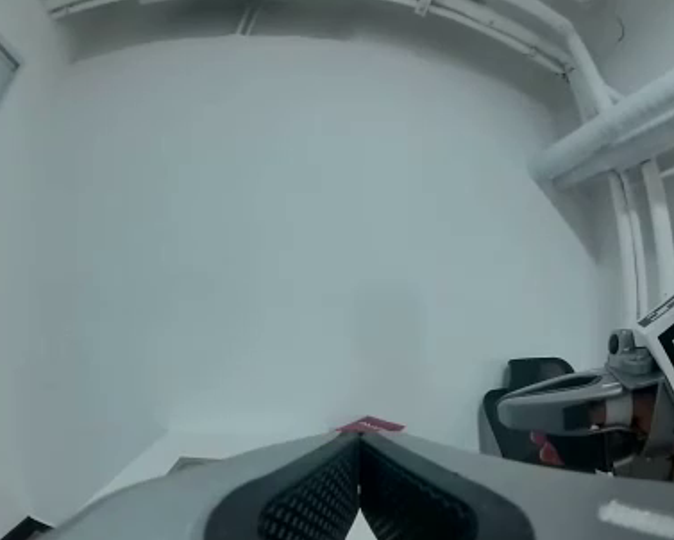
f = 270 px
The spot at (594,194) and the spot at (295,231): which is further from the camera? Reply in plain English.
The spot at (594,194) is the farther one.

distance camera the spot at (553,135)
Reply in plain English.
1.34 m or so.

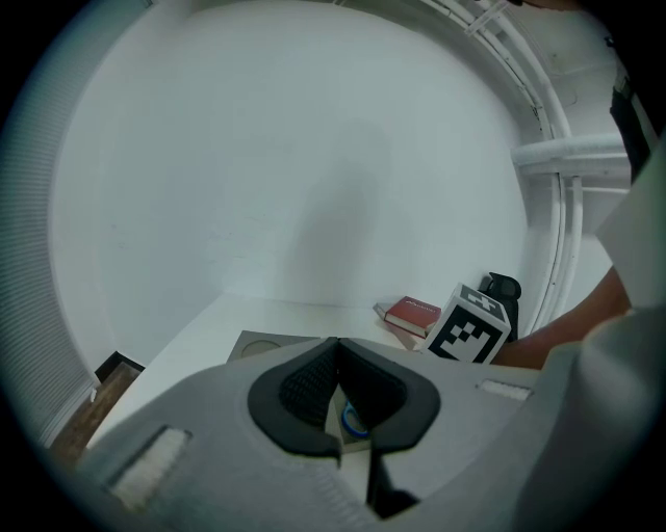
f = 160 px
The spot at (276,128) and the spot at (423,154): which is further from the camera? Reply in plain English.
The spot at (423,154) is the farther one.

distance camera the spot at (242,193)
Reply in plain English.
0.47 m or so.

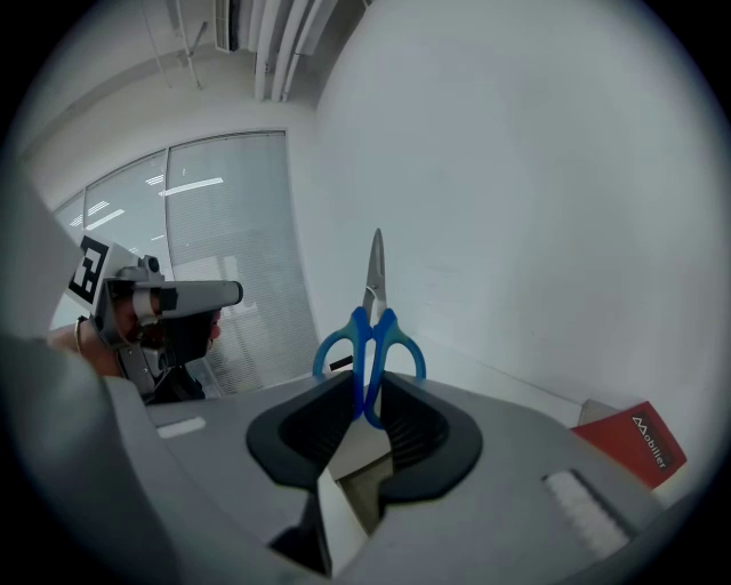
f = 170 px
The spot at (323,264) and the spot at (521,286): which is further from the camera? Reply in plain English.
The spot at (323,264) is the farther one.

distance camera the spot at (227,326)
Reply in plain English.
1.17 m or so.

